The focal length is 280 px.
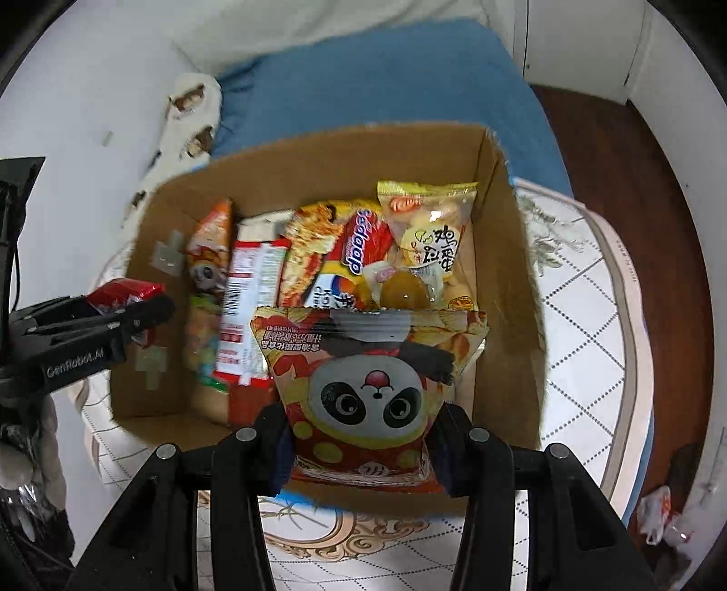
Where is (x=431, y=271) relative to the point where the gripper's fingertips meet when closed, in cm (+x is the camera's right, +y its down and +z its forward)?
(5.4, -6.1, 7.8)

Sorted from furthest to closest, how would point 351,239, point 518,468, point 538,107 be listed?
point 538,107
point 351,239
point 518,468

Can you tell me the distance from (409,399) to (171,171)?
1.141 metres

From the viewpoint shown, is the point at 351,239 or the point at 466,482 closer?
the point at 466,482

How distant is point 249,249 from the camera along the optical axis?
0.816 ft

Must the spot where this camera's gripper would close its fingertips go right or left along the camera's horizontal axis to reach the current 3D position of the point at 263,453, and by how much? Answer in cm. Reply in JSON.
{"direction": "left", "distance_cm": 2.9}

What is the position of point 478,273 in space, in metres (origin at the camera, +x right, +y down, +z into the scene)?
(0.099, -0.025, 0.219)

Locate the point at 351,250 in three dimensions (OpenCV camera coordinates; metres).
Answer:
(-0.006, -0.043, 0.226)

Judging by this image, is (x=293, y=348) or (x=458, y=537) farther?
(x=458, y=537)

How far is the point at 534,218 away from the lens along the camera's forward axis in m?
0.244

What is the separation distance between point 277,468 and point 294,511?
245 millimetres

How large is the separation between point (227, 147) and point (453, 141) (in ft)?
3.128

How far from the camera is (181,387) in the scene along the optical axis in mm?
267

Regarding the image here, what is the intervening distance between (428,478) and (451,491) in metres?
0.026

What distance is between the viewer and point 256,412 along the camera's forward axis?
0.744ft

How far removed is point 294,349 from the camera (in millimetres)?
87

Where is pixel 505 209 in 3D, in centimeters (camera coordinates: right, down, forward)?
(9.5, -6.1, 15.8)

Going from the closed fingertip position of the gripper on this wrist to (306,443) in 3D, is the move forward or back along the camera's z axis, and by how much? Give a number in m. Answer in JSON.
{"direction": "back", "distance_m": 0.043}

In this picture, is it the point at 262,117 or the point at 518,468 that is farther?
the point at 262,117

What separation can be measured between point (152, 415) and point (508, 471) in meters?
0.312

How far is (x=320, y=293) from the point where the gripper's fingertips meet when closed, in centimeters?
10.8

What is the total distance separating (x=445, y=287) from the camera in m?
0.214

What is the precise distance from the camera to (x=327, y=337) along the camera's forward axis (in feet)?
0.281

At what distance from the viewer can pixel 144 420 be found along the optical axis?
200 mm

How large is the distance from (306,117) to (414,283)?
2.662ft

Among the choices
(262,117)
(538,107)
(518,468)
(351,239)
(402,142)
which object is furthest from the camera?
(262,117)

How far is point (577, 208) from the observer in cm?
26.6
